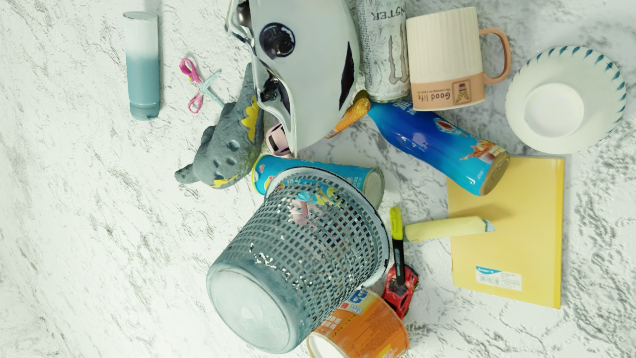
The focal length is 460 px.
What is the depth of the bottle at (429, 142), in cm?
59.1
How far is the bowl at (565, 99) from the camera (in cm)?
48.5
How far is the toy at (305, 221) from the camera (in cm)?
79.8
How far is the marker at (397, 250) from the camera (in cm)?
70.0
